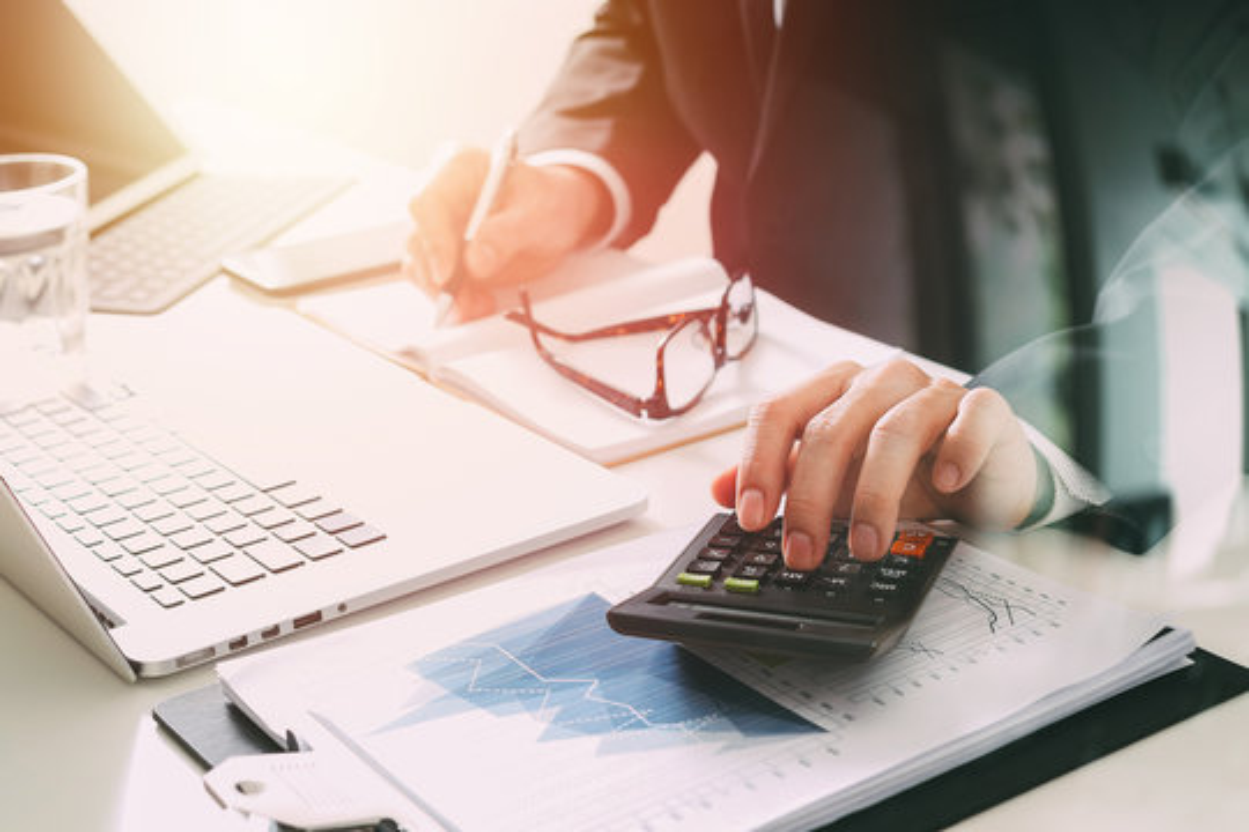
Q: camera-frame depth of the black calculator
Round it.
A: 30 inches
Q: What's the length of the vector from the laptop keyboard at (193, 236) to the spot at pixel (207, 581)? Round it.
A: 17 inches
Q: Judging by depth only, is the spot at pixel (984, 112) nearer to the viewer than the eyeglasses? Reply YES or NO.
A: NO
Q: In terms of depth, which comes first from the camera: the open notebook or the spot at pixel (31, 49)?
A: the open notebook
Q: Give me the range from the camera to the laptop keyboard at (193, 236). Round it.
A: 48 inches
